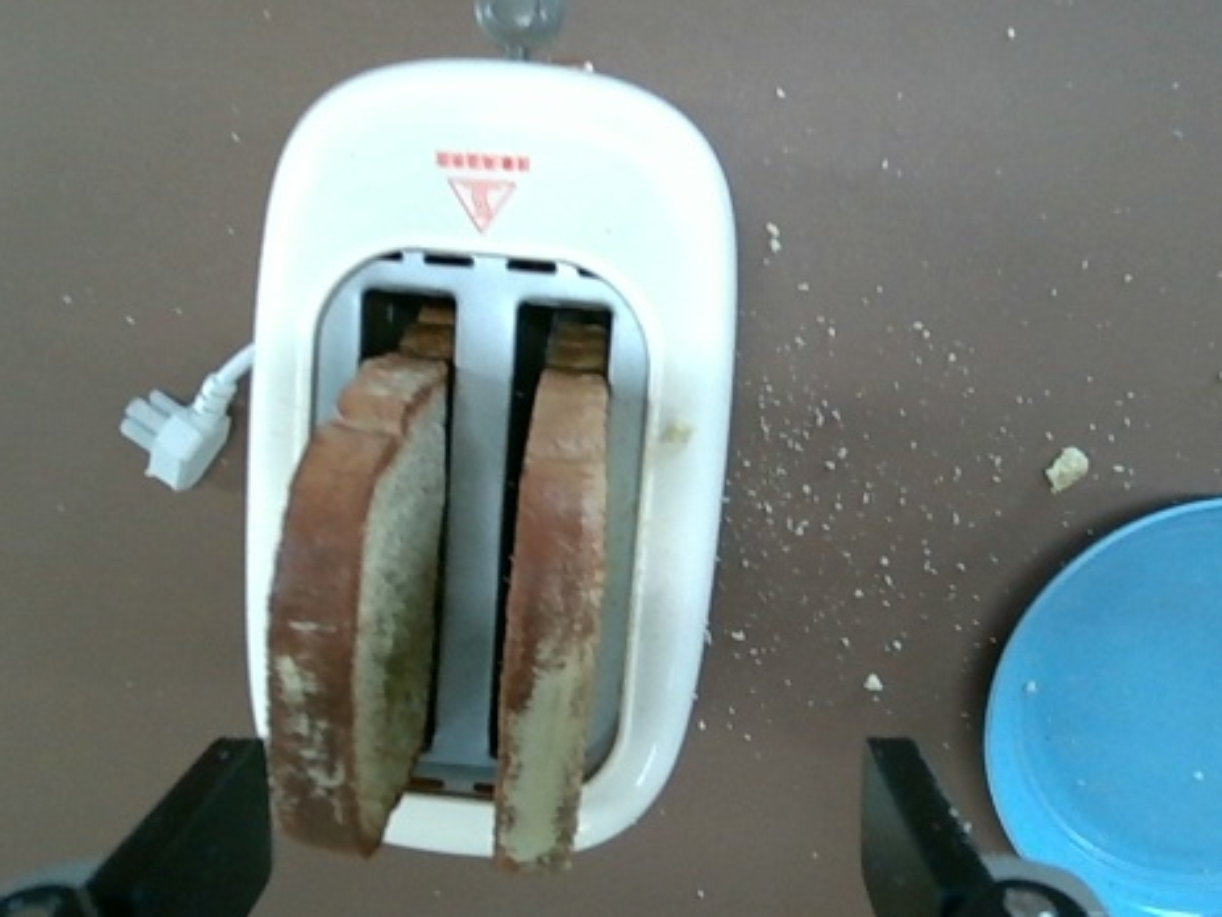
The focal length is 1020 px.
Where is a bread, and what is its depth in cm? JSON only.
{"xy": [351, 615], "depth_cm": 20.4}
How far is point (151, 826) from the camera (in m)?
0.123
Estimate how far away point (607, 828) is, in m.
0.286
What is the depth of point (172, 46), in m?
0.418
